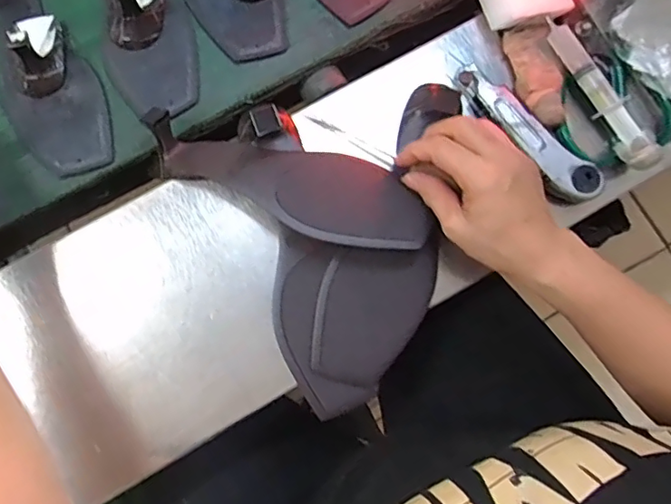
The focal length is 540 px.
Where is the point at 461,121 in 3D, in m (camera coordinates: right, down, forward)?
(0.095, -0.100, 0.414)

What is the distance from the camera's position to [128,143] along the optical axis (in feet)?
1.499

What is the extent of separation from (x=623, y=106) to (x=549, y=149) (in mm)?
72

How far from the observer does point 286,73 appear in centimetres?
47.7

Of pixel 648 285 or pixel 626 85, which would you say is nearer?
pixel 626 85

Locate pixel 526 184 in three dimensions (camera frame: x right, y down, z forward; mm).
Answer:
(134, -49, 396)

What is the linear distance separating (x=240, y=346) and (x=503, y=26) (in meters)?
0.347

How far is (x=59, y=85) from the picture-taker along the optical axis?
454 mm

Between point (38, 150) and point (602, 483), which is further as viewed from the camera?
point (38, 150)

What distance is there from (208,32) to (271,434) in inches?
14.18

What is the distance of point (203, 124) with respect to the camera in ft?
1.536

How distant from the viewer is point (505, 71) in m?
0.480

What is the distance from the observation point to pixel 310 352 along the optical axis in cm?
43.3

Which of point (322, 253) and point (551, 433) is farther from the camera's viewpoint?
point (322, 253)

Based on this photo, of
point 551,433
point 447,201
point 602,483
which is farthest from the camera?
point 447,201

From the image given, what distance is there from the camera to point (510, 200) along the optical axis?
0.388 m

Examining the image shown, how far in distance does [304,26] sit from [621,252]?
49.81 inches

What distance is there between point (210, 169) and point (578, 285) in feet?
0.934

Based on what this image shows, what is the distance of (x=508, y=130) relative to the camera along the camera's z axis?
0.458m

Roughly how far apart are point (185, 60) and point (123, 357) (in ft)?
0.865

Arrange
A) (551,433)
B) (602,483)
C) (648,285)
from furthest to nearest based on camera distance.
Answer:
1. (648,285)
2. (551,433)
3. (602,483)

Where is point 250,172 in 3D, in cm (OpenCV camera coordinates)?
(-6.9, -6.4, 42.7)

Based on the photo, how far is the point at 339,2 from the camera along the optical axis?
0.490m
